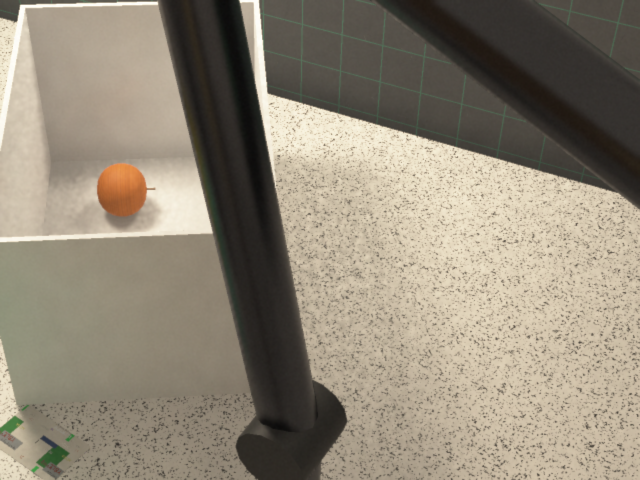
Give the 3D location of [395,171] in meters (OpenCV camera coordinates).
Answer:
(0.092, -0.084, 1.435)

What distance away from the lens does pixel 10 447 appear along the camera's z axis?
1118 mm

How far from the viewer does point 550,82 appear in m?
0.536

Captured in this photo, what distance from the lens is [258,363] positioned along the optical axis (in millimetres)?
833

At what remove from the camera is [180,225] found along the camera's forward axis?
134.9 cm

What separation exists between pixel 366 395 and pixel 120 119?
18.32 inches

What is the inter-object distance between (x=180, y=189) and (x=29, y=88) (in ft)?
0.709

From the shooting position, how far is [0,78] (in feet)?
5.100

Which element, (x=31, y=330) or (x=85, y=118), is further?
(x=85, y=118)

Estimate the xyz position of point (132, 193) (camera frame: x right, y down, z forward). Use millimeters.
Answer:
(-211, -52, 1321)

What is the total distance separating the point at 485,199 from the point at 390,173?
0.120 m

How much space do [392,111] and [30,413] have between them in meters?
0.626

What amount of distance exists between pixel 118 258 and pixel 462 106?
590 millimetres

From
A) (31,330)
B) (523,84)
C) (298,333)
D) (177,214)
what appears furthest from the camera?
(177,214)

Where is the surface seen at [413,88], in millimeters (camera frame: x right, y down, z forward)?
(118, -191, 1480)

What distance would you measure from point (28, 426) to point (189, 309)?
0.206 metres

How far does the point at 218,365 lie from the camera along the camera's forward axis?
3.749 feet

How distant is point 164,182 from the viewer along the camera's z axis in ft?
4.606

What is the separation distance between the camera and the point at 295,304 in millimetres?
820

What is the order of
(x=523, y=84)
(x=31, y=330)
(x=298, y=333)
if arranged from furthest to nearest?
(x=31, y=330) > (x=298, y=333) > (x=523, y=84)

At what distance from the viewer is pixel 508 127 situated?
1.458 meters
